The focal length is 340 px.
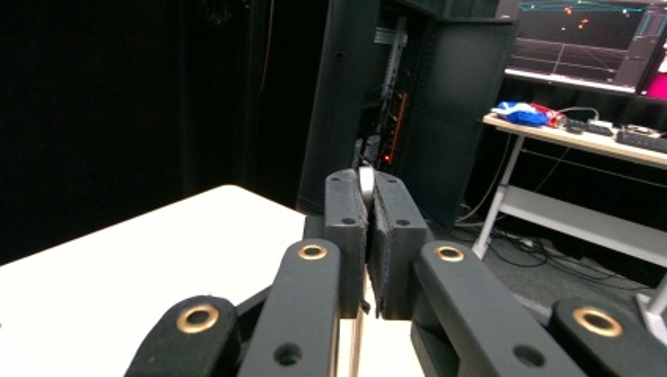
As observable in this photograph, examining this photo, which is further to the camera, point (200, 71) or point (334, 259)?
point (200, 71)

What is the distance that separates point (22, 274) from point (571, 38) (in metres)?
1.848

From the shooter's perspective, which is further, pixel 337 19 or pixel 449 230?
pixel 449 230

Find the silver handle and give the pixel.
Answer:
(365, 179)

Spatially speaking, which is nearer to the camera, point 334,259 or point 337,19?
point 334,259

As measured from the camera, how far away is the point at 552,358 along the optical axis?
46 mm

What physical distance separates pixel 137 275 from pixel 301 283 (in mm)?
459

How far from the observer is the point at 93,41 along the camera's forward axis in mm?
1042

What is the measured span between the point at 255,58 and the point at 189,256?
112.7cm

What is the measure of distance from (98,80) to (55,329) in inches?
39.35

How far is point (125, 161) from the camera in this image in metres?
1.238

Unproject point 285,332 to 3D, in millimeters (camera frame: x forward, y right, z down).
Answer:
(51, -7, 21)

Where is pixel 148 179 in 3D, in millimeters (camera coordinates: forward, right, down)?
(1335, -721, -34)

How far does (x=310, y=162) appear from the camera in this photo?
159.6cm

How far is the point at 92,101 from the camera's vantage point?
1.093 m

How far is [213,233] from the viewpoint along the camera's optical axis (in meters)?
0.556

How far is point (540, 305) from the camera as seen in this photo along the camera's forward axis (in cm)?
146.8

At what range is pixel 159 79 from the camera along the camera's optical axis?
1.236 meters
